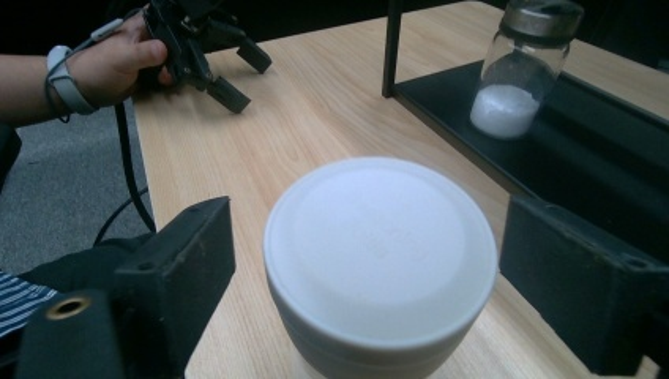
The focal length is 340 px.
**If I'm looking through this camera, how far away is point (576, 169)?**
Around 28.2 cm.

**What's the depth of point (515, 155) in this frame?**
Around 29.6 cm.

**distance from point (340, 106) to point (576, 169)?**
Around 22.8 cm.

